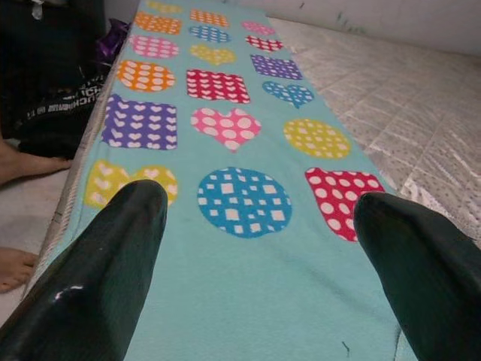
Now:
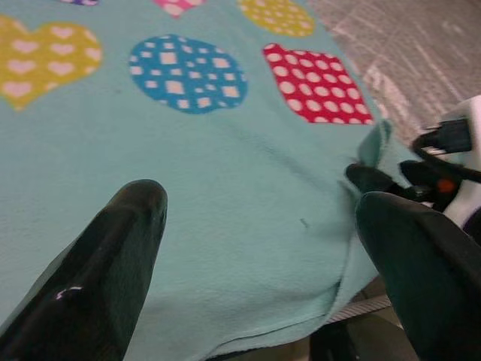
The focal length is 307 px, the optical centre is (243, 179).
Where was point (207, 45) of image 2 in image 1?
[258, 173]
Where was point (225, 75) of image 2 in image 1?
[273, 200]
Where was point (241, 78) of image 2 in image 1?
[287, 202]
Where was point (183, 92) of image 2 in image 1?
[238, 218]
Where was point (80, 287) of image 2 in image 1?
on the gripper
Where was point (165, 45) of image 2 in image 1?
[225, 176]
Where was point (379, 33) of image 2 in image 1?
[414, 146]
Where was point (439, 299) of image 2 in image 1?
on the gripper
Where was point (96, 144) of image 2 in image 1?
[171, 268]
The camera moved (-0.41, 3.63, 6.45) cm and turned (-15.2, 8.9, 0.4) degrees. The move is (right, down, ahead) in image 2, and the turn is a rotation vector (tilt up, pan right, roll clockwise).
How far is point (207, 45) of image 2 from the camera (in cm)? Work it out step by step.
Match in image 1: (258, 173)
Lens distortion: small
With the camera's turn undone = (258, 173) rotated by (15.2, -8.9, -0.4) degrees = (209, 89)
Parallax in y = 89 - 45 = 44 px
Pixels from centre = 89 - 179 = -90 px
Depth = (focal length * move down - pixels from centre * move ahead) / parallax = (307 * 3.63 - (-90) * 6.45) / 44 = (1114.41 - (-580.5)) / 44 = 1694.91 / 44 = 38.5 cm
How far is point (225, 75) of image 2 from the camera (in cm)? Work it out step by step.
Match in image 1: (273, 200)
Lens distortion: small
With the camera's turn undone = (273, 200) rotated by (15.2, -8.9, -0.4) degrees = (225, 118)
Parallax in y = 118 - 75 = 43 px
Pixels from centre = 118 - 179 = -61 px
Depth = (focal length * move down - pixels from centre * move ahead) / parallax = (307 * 3.63 - (-61) * 6.45) / 43 = (1114.41 - (-393.45)) / 43 = 1507.86 / 43 = 35.1 cm
